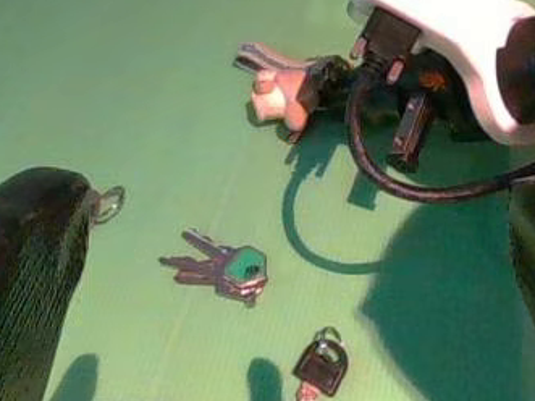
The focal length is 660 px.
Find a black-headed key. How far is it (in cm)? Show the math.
Pixel: (317, 369)
Edge pixels: (293, 370), (336, 391)
Size in the image = √((336 − 293)² + (391 − 370)²) = 48 px
Real size ≈ 2.0 cm
Distance = focal length × real size / size in the image = 660 × 2.0 / 48 = 27.5 cm
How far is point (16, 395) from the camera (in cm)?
7.7
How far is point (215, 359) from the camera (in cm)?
29.2
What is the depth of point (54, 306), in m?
0.089
